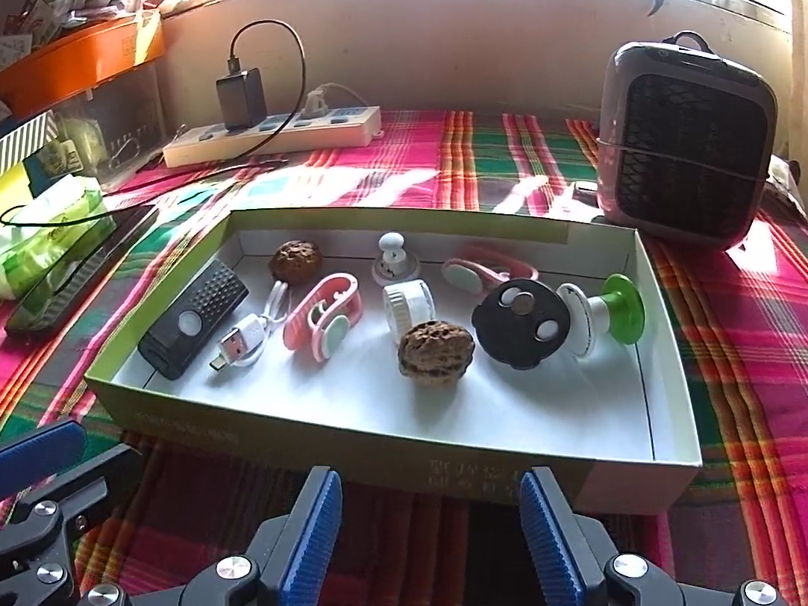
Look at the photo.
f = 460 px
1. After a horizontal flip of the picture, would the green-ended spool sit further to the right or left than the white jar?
Left
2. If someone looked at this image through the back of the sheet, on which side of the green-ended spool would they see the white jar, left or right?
Right
